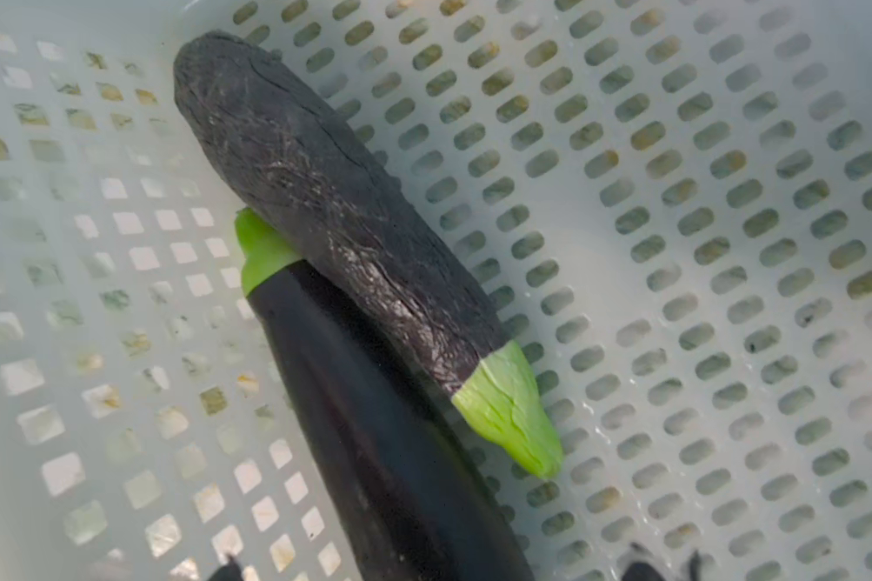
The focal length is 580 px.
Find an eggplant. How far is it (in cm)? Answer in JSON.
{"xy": [438, 557], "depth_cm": 15.7}
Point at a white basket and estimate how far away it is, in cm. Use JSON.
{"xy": [768, 47], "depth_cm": 18.0}
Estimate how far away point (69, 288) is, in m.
0.135
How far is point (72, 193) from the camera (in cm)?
14.7
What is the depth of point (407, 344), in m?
0.168
